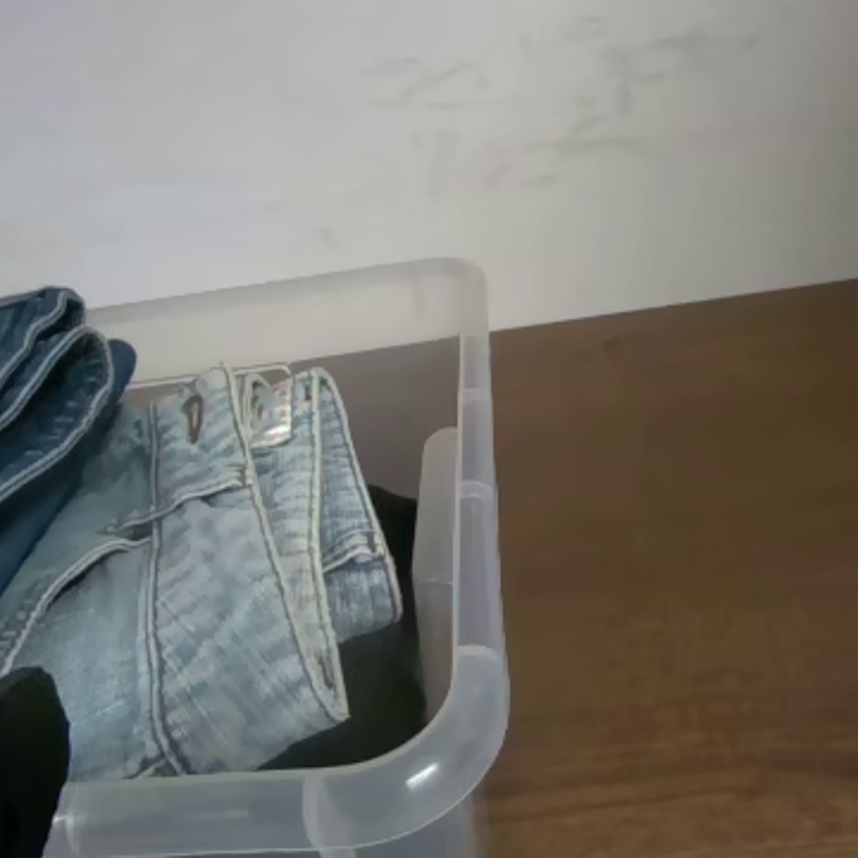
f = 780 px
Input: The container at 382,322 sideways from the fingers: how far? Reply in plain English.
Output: Laterally, the container at 382,322 lies away from the gripper tips by 2.6 centimeters left.
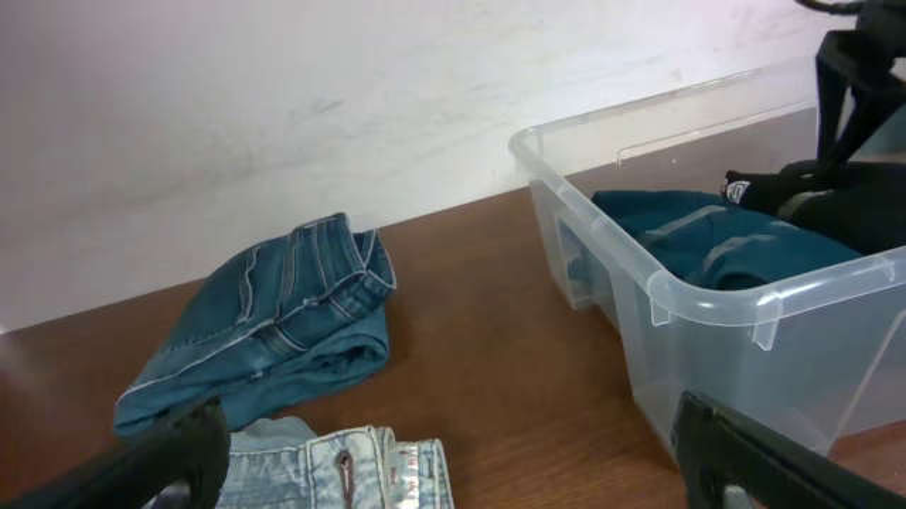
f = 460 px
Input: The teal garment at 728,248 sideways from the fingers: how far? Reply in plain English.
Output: Laterally, the teal garment at 728,248 lies away from the gripper tips by 16.6 centimeters right.
